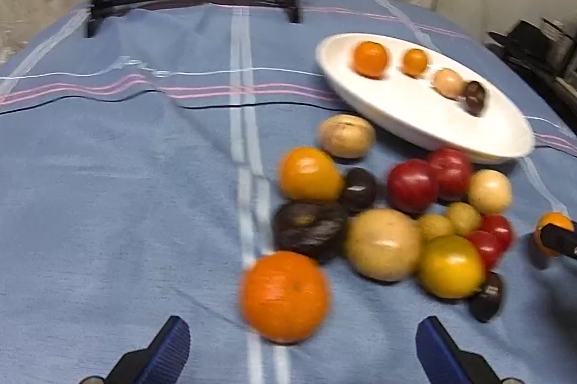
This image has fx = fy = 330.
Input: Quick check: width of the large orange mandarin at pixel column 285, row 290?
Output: 1.7 in, roughly.
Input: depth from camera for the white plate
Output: It's 12.7 in away.
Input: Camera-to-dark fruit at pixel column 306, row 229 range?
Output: Estimated at 7.0 in.
